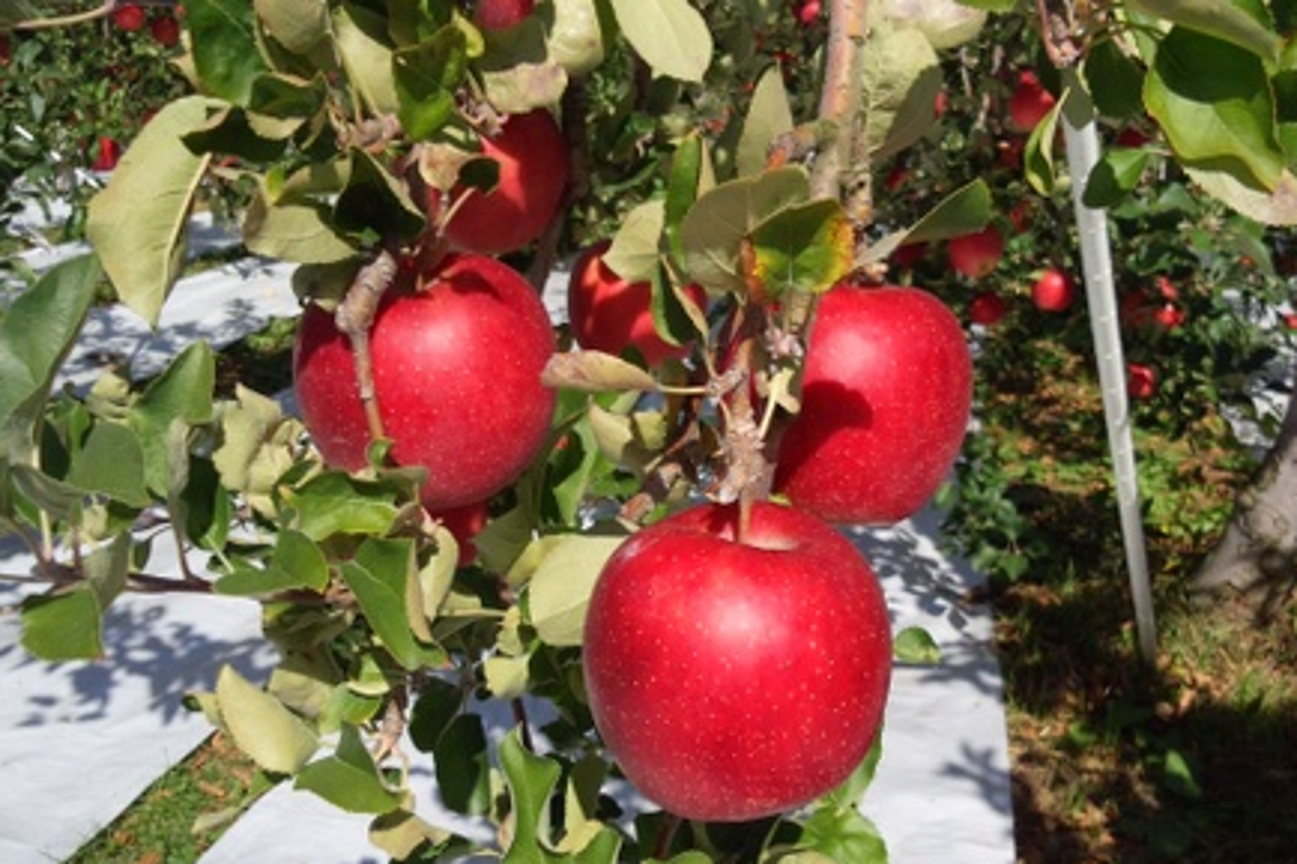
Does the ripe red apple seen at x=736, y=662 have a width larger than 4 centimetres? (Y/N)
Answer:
Y
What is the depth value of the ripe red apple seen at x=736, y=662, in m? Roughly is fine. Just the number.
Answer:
0.54
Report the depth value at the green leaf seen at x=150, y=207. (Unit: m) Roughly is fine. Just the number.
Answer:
0.56
